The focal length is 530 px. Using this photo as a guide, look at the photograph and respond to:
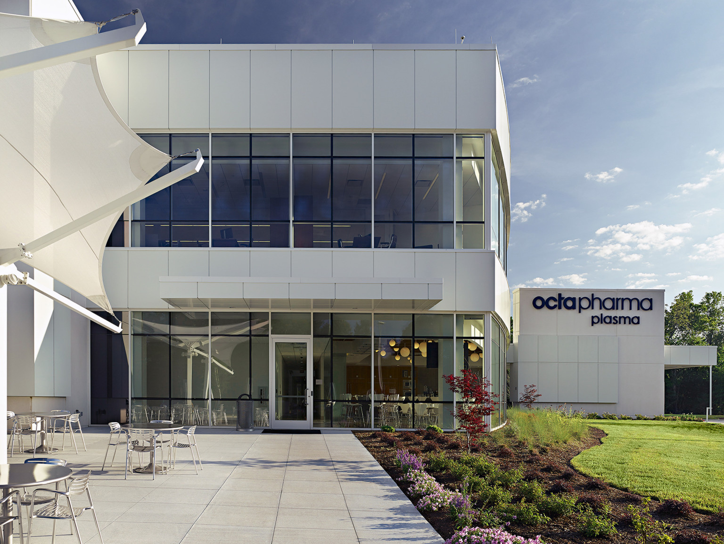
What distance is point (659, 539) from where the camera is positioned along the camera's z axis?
6645mm

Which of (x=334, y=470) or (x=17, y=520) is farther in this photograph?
(x=334, y=470)

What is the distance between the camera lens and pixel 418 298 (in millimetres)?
14789

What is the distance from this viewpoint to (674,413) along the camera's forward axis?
52969 millimetres

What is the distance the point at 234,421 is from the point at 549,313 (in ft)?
58.3

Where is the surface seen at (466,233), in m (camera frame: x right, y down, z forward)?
(3.29, -1.21, 16.67)

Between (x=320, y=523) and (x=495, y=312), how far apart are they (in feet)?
35.3

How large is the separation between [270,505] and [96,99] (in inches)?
251

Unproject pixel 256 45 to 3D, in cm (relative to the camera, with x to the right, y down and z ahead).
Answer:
(-330, -708, 1659)

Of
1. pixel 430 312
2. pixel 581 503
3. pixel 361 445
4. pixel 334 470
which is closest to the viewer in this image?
pixel 581 503

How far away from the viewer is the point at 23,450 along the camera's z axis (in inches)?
490

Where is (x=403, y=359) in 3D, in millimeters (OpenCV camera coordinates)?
(1288, 2692, 16406)

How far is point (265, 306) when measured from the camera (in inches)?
645

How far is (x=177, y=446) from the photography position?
34.8 ft

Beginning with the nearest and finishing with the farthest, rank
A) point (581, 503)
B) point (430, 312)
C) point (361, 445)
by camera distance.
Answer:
1. point (581, 503)
2. point (361, 445)
3. point (430, 312)

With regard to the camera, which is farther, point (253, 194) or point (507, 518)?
point (253, 194)

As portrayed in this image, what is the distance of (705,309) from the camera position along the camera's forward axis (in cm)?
5844

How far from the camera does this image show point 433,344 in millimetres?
16438

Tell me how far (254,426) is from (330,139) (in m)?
9.25

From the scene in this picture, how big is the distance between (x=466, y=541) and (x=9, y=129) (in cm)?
761

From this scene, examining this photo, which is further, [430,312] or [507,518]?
[430,312]

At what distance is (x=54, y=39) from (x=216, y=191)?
11127mm

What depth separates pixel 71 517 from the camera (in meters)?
5.84
